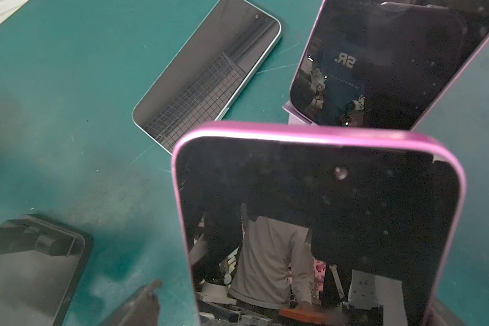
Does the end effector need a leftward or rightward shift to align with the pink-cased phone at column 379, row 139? right
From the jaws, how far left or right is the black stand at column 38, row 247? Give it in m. 0.181 meters left
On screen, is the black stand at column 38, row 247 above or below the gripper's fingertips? above
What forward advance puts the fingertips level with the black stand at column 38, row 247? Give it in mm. approx. 89 millimeters
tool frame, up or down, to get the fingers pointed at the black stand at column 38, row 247 down
